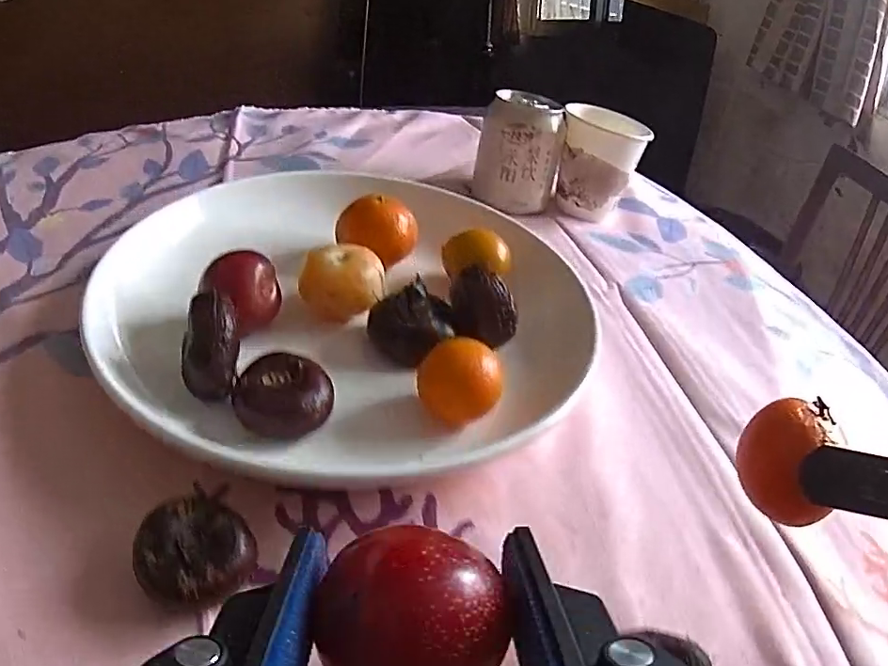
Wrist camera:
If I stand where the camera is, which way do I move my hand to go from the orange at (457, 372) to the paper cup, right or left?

right

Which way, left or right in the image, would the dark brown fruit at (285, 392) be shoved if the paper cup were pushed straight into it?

left

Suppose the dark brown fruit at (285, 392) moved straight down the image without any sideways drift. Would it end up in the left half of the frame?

yes

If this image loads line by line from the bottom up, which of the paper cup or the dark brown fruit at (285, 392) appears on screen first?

the dark brown fruit

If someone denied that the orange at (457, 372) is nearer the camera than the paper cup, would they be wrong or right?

wrong

